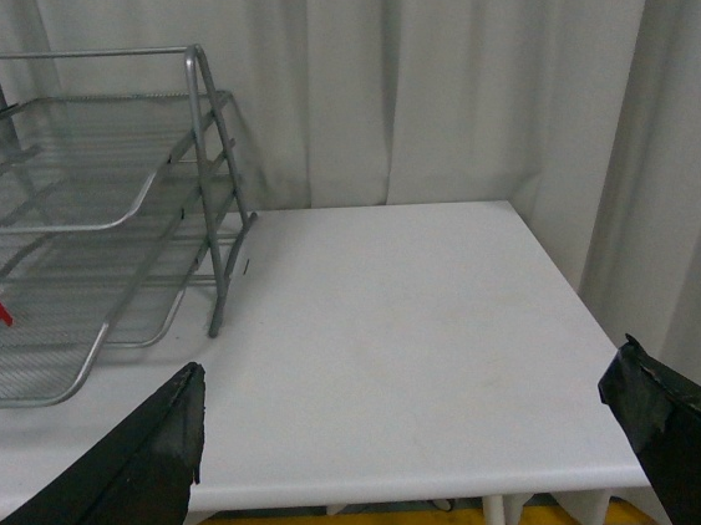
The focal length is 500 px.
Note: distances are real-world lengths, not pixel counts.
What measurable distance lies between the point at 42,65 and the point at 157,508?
2.395 ft

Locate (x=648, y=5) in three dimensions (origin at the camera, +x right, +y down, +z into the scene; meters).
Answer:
(0.376, -0.325, 0.617)

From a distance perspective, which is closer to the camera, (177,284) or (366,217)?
(177,284)

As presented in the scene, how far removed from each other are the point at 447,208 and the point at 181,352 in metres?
0.47

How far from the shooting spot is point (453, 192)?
79.4cm

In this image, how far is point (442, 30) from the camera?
64.4 centimetres

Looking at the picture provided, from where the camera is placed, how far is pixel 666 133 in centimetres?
68.6

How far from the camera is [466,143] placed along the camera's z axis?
747 millimetres

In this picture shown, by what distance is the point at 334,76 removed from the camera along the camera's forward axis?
67.6 cm

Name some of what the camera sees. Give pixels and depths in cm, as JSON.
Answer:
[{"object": "rack", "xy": [216, 261], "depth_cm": 56.4}]

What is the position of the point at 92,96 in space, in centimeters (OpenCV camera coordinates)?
(-34.7, -22.4, 65.7)

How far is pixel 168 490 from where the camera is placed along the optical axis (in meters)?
0.08

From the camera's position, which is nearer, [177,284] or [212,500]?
[212,500]

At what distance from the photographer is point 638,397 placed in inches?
3.57

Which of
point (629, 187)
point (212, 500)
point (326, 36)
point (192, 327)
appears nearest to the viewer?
point (212, 500)

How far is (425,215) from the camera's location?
0.78 meters

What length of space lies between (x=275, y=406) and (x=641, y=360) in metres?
0.40

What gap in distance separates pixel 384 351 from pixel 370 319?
5.7 centimetres
